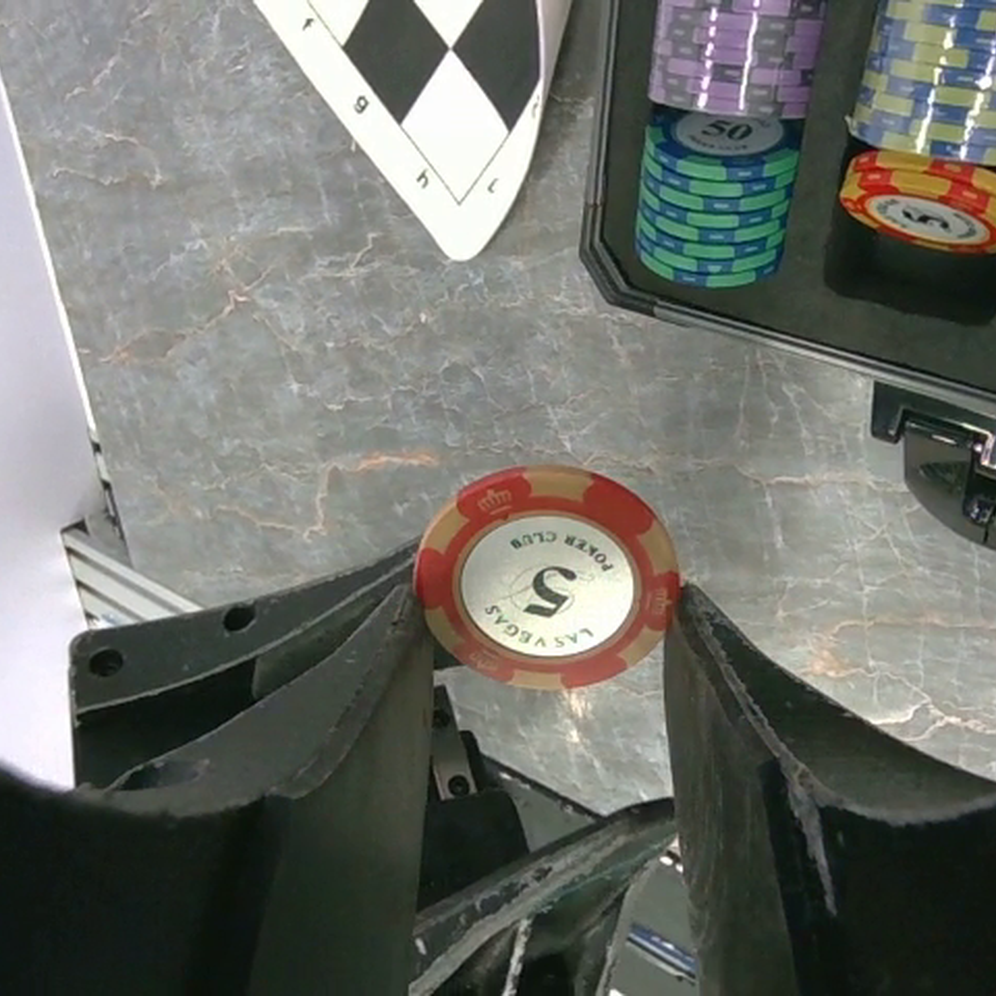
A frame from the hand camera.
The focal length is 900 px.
Operator: The red poker chip at pixel (544, 565) width (metres)?
Robot: I'd put it at 0.039 metres.
Operator: For the log: distance between the red poker chip at pixel (544, 565) and the top chip at pixel (710, 146) (metres)?
Robot: It comes to 0.126 metres.
Operator: Which of the red poker chip at pixel (544, 565) or the top chip at pixel (710, 146) is the shorter distance from the camera?
Robot: That's the red poker chip.
